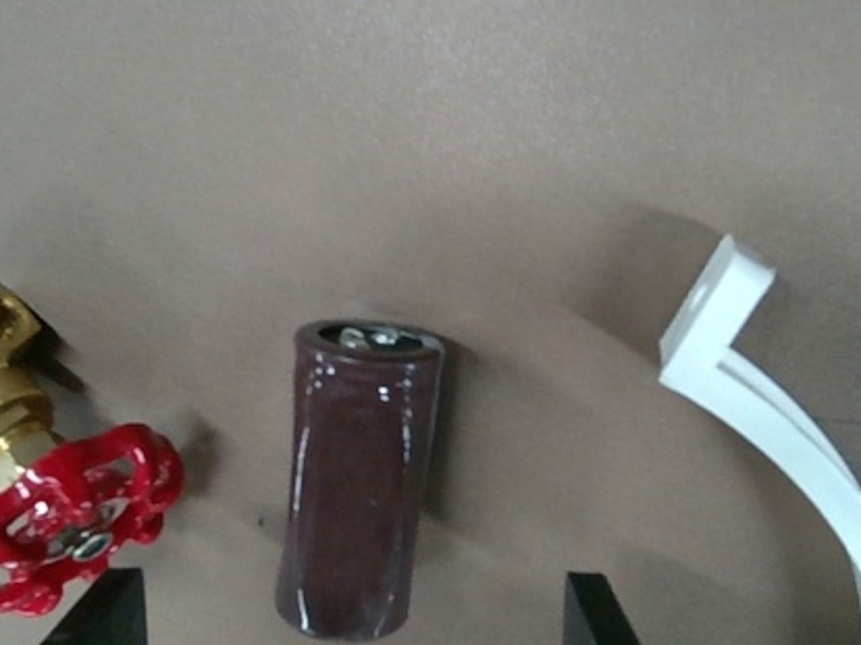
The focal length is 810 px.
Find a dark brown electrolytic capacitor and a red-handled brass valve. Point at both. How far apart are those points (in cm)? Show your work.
Dark brown electrolytic capacitor: pixel (367, 377), depth ≈ 15.7 cm
Red-handled brass valve: pixel (71, 502), depth ≈ 15.8 cm
Gap in the image plane ≈ 6.3 cm
Depth gap = 15.8 - 15.7 = 0.1 cm
Total distance = √(gap in the image plane² + depth gap²) = √(6.3² + 0.1²) = 6.3 cm
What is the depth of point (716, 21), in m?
0.149
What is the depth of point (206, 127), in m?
0.179
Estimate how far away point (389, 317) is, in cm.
17.7
